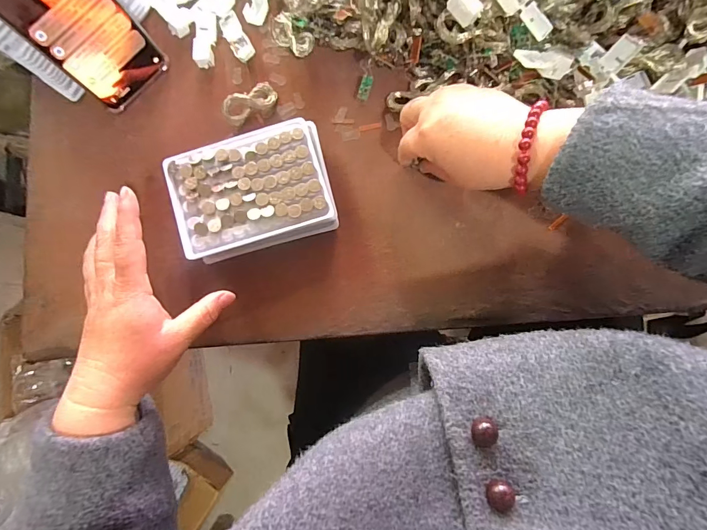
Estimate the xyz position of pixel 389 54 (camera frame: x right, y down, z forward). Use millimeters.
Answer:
(35, -207, 375)

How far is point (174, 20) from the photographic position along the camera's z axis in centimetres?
39.2

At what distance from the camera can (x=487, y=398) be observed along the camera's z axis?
21.1 cm

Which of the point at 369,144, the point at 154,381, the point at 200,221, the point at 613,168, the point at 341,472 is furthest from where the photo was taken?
the point at 369,144

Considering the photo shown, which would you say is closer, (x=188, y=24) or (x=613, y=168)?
(x=613, y=168)

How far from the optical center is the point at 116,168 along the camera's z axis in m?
0.380

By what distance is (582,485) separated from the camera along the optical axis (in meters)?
0.195

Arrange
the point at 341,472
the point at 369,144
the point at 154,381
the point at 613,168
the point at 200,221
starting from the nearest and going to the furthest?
the point at 341,472
the point at 613,168
the point at 154,381
the point at 200,221
the point at 369,144

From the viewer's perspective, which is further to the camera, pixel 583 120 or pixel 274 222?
pixel 274 222

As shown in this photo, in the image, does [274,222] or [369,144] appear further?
[369,144]

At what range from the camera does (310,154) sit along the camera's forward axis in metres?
0.336

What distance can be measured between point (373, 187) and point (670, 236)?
22.4cm

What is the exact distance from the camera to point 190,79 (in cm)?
39.4

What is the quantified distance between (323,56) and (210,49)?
0.116m

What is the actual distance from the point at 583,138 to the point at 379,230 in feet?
0.579

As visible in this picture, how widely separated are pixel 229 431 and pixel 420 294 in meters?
0.959

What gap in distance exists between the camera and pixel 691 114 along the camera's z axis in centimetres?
21.2

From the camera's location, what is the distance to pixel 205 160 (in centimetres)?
33.7

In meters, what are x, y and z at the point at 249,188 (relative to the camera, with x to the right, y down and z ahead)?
(-0.090, -0.066, 0.329)

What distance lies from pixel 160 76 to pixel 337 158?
20.9cm

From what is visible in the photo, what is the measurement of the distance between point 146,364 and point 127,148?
0.236 m

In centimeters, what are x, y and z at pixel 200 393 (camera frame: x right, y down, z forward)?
(-41.3, 34.7, 103.0)

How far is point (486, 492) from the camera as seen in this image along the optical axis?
0.199m
